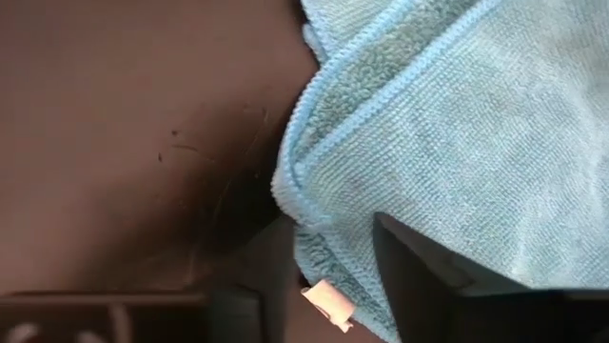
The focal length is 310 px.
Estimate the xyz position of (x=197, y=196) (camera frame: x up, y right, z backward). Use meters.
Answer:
(-0.008, -0.038, -0.105)

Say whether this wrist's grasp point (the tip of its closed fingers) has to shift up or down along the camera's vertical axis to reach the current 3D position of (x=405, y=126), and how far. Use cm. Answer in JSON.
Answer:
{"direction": "up", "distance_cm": 3.7}

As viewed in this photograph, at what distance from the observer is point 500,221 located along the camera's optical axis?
0.414ft

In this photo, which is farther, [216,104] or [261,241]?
[216,104]

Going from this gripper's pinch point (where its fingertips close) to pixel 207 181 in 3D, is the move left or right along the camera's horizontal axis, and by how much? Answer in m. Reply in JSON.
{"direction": "left", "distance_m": 0.044}

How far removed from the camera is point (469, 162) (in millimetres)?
121

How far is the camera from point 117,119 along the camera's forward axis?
9.7 centimetres

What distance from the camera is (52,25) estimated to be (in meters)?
0.091

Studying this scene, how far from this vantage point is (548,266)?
0.450 ft

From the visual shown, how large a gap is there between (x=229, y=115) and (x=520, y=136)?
11.7cm

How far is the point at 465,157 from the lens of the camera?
120 millimetres

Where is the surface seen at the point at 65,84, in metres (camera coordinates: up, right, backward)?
(0.028, -0.074, -0.093)

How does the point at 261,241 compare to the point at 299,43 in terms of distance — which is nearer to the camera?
the point at 261,241

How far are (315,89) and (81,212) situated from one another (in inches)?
3.37

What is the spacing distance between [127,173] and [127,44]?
0.134 ft

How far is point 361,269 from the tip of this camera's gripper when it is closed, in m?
0.019

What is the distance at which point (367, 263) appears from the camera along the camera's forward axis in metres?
0.114

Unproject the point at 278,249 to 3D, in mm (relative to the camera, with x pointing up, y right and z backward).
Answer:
(-19, -7, -77)

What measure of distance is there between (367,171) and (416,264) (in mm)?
44

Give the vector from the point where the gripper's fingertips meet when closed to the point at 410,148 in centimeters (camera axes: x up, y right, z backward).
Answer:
(2.9, 2.8, -0.3)

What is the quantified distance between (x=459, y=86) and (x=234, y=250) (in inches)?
4.08

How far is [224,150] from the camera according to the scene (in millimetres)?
106

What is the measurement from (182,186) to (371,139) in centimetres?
6.7

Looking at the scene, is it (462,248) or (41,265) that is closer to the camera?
(41,265)

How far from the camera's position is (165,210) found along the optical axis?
0.339ft
